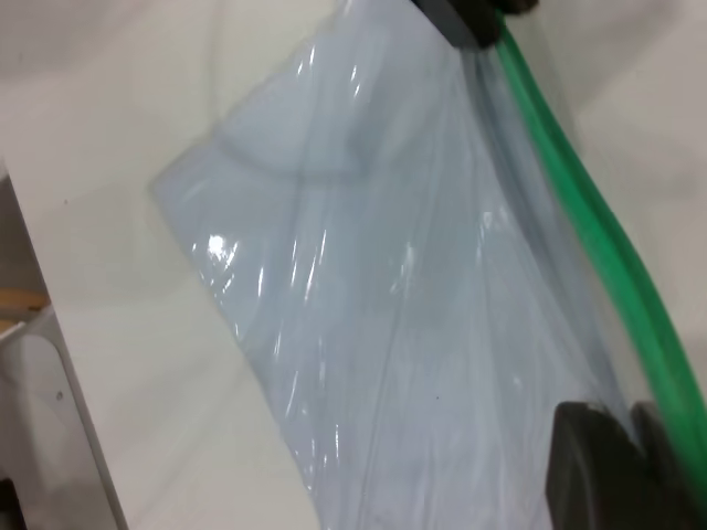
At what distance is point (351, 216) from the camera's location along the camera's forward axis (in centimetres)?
34.7

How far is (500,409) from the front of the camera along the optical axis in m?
0.301

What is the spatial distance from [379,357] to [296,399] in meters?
0.050

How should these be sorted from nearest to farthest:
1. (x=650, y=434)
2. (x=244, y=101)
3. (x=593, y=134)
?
(x=650, y=434), (x=593, y=134), (x=244, y=101)

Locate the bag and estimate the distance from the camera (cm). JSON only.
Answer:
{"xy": [377, 299], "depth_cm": 33.4}

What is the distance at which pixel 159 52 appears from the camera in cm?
40.6

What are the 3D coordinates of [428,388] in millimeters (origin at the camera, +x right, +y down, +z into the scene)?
(38, 55, 315)

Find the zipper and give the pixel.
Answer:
(597, 242)

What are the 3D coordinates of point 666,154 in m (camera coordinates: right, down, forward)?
(0.135, -0.049, 0.287)

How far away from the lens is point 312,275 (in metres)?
0.352

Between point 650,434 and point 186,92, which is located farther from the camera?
point 186,92

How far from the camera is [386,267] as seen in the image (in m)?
0.334

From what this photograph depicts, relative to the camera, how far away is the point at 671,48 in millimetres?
291

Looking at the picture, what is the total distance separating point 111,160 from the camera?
16.23 inches

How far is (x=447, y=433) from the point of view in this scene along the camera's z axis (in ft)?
1.014

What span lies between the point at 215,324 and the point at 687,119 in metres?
0.251

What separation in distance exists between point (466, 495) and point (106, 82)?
0.319 meters

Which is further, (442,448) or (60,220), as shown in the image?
(60,220)

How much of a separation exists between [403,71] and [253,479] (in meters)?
0.225
